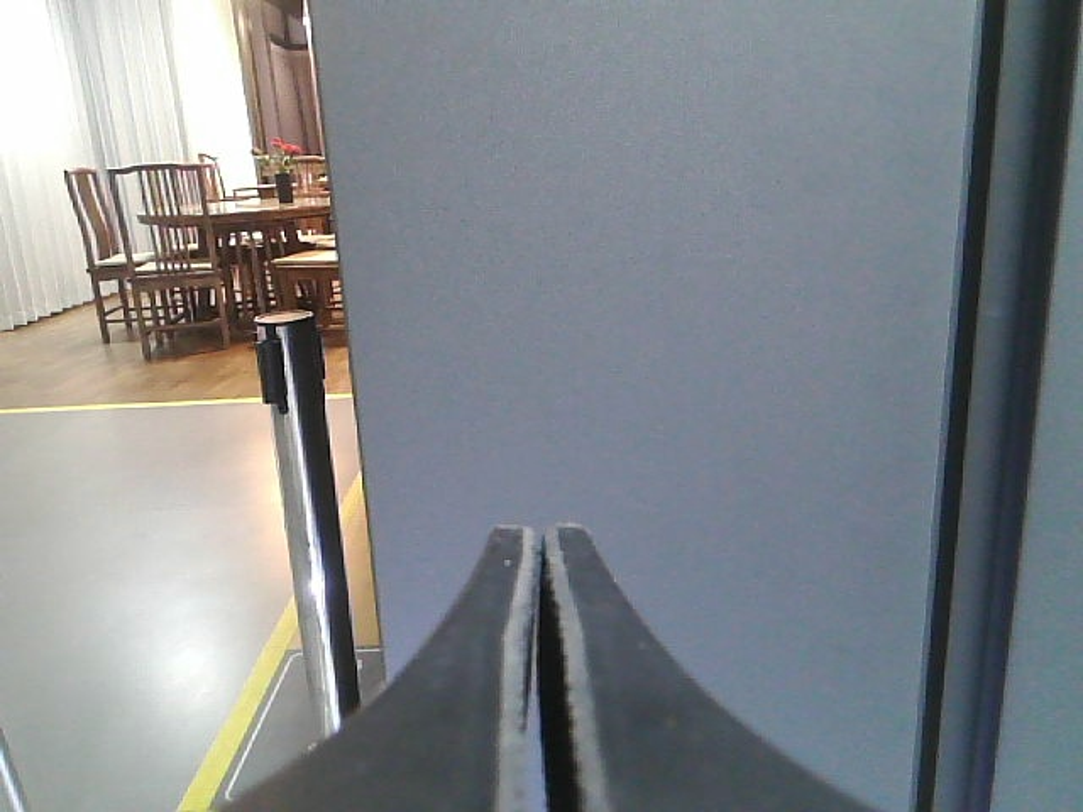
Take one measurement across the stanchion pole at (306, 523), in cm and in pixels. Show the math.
Physical size ≈ 5.5 cm
Edges: (287, 526), (337, 519)
Apparent size = √((337 − 287)² + (526 − 519)²) = 50 px
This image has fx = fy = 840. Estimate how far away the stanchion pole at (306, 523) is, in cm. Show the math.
Distance = focal length × physical size / apparent size = 840 × 5.5 / 50 = 92.4 cm
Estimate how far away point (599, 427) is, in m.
0.546
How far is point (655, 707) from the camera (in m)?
0.074
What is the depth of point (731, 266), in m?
0.517
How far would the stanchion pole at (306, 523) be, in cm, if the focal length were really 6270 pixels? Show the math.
Distance = focal length × physical size / apparent size = 6270 × 5.5 / 50 = 689.7 cm
